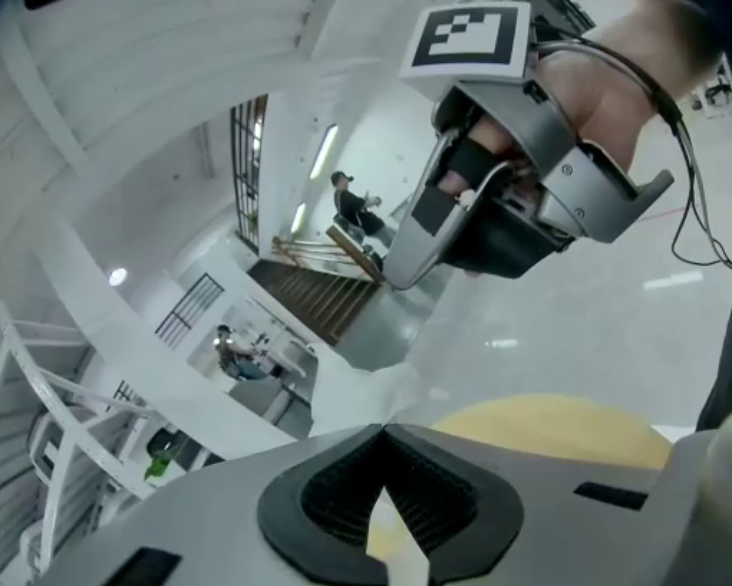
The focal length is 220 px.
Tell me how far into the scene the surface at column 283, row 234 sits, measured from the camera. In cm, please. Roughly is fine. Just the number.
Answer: 514
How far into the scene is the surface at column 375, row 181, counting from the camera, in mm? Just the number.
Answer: 3712
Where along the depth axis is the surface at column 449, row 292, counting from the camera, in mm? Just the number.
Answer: 1787
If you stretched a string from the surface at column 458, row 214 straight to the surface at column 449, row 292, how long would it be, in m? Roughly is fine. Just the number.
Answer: 1.80
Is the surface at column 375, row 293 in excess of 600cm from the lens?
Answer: No.
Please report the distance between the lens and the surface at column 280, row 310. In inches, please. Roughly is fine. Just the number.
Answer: 119
